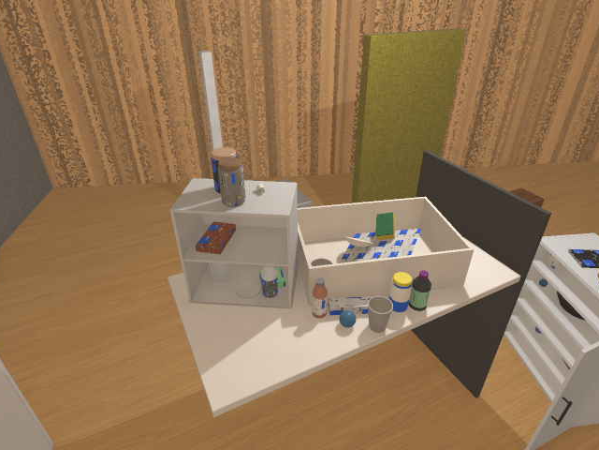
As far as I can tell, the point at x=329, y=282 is 1.4 m from the camera.
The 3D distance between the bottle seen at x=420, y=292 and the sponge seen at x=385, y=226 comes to 0.3 m.
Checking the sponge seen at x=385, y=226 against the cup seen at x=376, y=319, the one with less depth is the cup.
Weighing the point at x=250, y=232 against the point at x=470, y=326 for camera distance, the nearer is the point at x=250, y=232.
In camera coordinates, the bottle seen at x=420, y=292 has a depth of 1.3 m.
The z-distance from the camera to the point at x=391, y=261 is 1.4 m.
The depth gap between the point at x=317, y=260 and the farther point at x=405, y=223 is 0.3 m.
